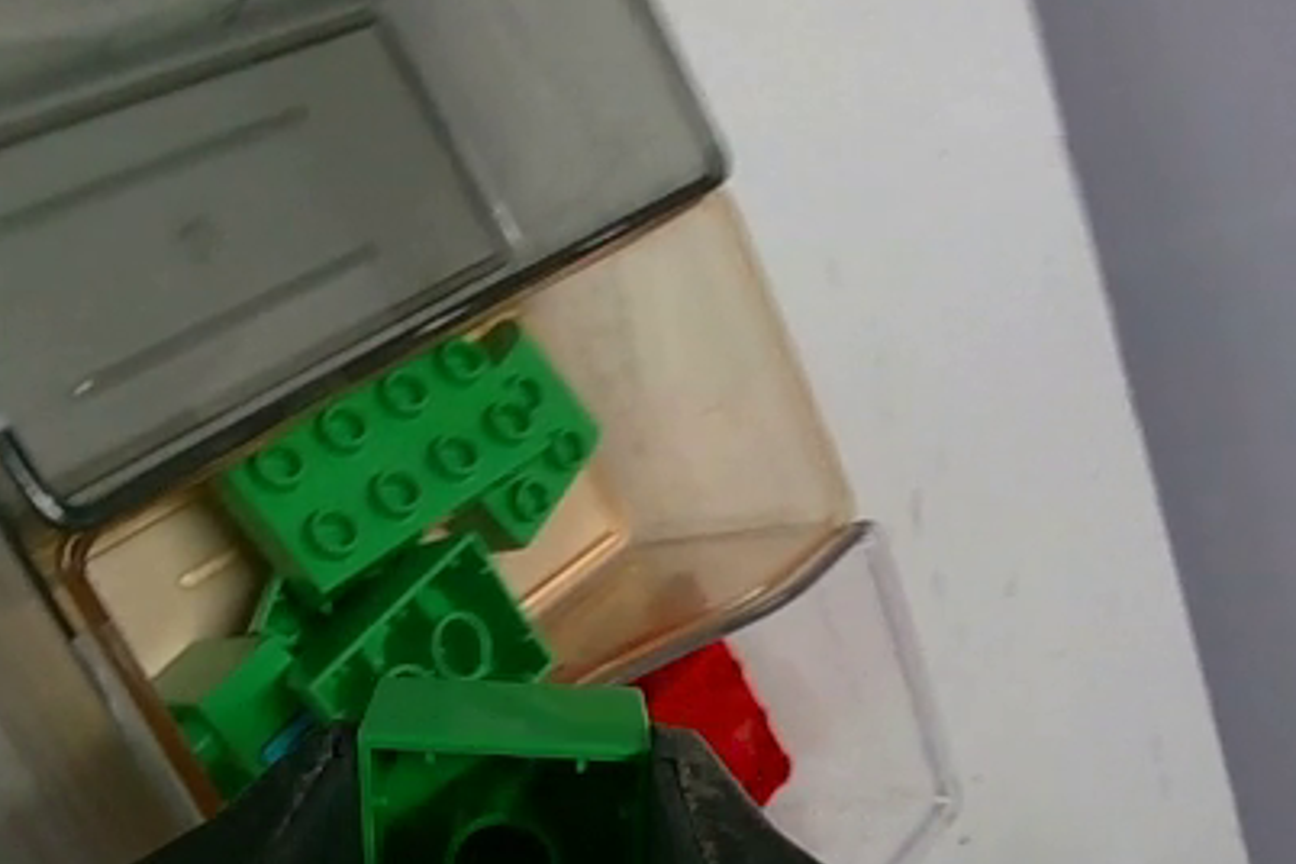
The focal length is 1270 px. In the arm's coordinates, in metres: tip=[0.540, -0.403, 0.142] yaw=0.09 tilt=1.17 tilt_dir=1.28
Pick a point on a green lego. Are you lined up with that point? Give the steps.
Green lego: pixel (501, 791)
Going straight down, the gripper lands at: (507, 754)
Error right in the image: about -0.007 m
Error up in the image: about -0.004 m
Image right, in the arm's axes = (cos(yaw), sin(yaw)) = (cos(0.09), sin(0.09)) = (0.996, 0.090)
Image up, in the arm's axes = (-sin(yaw), cos(yaw)) = (-0.090, 0.996)
Move = error right * image right + error up * image up = -0.007 * (0.996, 0.090) + (-0.004) * (-0.090, 0.996) = (-0.007, -0.005) m
New position = tip + move = (0.540, -0.403) + (-0.007, -0.005) = (0.533, -0.408) m
Distance to move = sqrt((-0.007)^2 + (-0.005)^2) = 0.009 m
Lined up (within 0.02 m)? 0.009 < 0.02, so yes
